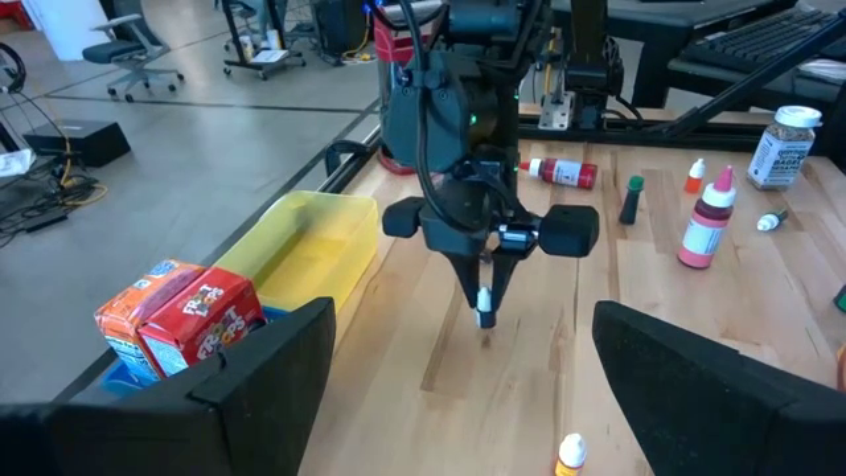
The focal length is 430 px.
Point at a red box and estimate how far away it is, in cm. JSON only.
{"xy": [209, 315], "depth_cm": 30.4}
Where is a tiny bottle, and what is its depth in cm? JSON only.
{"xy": [715, 205], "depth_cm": 38.8}
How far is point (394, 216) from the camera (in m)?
0.346
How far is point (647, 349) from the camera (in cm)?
8.5
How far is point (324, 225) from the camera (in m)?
0.510
